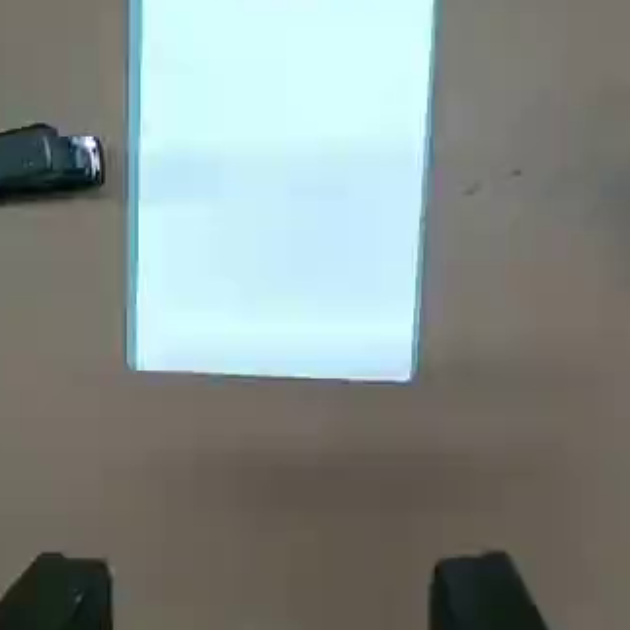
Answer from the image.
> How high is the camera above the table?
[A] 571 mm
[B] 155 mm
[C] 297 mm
A
